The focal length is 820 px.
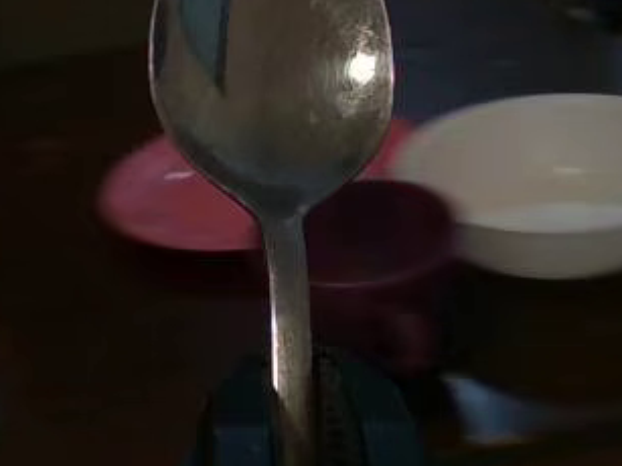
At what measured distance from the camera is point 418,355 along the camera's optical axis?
336 mm

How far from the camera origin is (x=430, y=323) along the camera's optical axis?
1.103 ft

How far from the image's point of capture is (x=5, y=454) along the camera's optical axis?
1.139 ft

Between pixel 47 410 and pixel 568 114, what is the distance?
1.068ft

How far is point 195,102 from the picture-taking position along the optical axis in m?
0.127

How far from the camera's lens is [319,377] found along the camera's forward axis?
0.324 feet

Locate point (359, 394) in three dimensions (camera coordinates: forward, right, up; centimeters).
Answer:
(9.1, 0.5, -1.8)

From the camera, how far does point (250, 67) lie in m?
0.125

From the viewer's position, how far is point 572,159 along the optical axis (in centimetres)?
47.3

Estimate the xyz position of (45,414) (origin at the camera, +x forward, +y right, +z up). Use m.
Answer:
(0.368, -0.124, -0.085)

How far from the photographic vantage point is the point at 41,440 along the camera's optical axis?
352 mm

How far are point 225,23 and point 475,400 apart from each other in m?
0.252

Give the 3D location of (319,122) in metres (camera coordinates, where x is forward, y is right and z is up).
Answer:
(0.125, 0.001, 0.017)

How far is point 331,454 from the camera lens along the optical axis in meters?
0.084

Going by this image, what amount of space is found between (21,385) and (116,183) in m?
0.191

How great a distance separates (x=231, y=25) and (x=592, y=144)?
1.269 ft
